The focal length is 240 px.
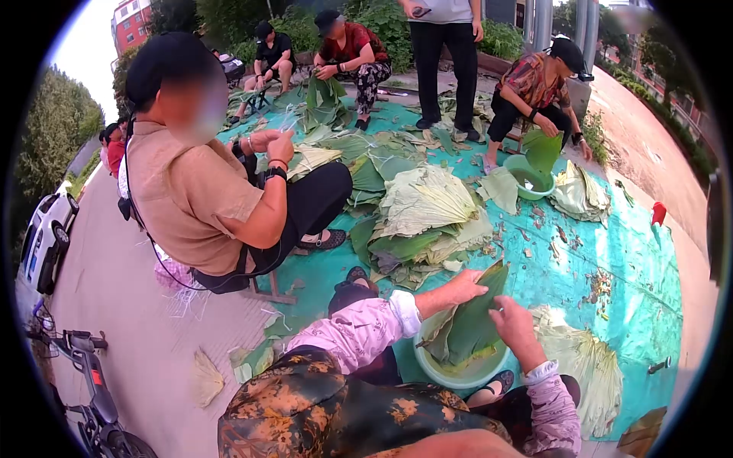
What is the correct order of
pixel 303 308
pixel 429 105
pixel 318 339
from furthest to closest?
pixel 429 105 > pixel 303 308 > pixel 318 339

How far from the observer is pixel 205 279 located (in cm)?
56.2

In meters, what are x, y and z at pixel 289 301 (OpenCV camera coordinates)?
(-0.326, 0.307, 0.905)

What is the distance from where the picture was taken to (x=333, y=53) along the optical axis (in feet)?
4.805

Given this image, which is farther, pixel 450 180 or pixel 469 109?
pixel 469 109

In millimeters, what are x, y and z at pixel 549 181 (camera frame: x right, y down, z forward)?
(1093, -279, 1071)

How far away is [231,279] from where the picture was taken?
23.89 inches

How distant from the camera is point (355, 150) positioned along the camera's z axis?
1.230m

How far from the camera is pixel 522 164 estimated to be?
111.5 centimetres

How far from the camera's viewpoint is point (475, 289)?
0.409 metres

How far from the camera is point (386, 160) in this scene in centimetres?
127.8

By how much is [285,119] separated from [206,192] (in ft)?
6.468

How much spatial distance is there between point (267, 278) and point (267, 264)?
0.448 metres

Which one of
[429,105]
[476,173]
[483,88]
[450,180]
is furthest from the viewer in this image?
[483,88]

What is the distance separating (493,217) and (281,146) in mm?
983

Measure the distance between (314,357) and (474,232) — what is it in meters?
0.907

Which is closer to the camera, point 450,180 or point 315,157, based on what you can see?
point 315,157

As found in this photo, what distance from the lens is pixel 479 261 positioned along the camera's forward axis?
3.100 ft

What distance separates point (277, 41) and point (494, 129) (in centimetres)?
249.8

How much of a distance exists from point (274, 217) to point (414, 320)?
1.205 feet

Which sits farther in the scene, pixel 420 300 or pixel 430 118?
pixel 430 118

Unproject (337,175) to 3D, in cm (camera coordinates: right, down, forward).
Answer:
(-10.2, -17.8, 77.3)

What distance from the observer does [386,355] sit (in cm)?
48.4
